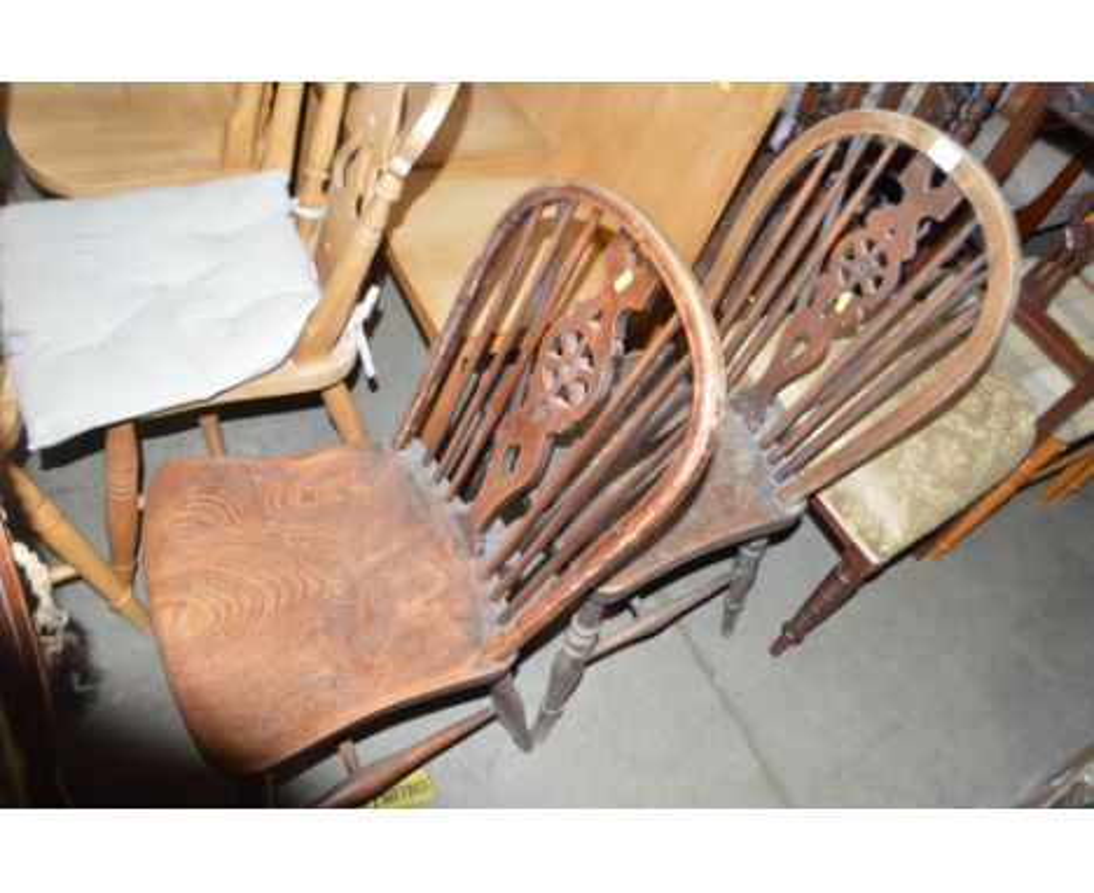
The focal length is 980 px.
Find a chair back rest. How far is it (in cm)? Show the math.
Pixel: (566, 398)
Endpoints: (520, 646), (604, 192)
Size in pixels = √((604 - 520)² + (646 - 192)²) = 462 px
Real size ≈ 43.7 cm
Distance from the camera = focal length × real size / size in pixels = 980 × 43.7 / 462 = 92.7 cm
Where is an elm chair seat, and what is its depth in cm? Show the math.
Pixel: (305, 597)
Endpoints: (150, 597), (487, 597)
Size in pixels = 487 - 150 = 337 px
Real size ≈ 33.9 cm
Distance from the camera = focal length × real size / size in pixels = 980 × 33.9 / 337 = 98.6 cm
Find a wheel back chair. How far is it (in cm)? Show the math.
Pixel: (824, 347)
Endpoints: (543, 739), (954, 146)
Size in pixels = √((954 - 543)² + (739 - 146)²) = 722 px
Real size ≈ 80.2 cm
Distance from the camera = focal length × real size / size in pixels = 980 × 80.2 / 722 = 108.9 cm
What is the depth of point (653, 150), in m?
1.365
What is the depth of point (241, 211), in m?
1.238
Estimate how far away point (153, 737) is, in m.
1.272
